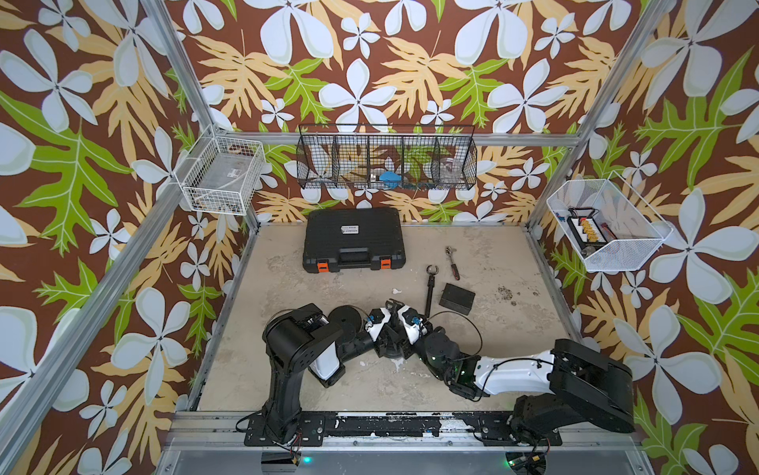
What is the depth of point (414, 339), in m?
0.727
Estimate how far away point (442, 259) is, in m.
1.121
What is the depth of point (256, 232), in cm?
123.9
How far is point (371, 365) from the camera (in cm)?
86.9
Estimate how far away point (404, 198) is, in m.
1.171
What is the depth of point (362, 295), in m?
1.025
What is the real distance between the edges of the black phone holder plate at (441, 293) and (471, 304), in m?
0.105
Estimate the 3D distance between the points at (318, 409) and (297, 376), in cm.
28.6
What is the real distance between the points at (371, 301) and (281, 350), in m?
0.515
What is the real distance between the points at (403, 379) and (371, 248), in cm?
44.6
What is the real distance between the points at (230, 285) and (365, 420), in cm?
69.4
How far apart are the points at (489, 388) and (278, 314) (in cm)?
45.0
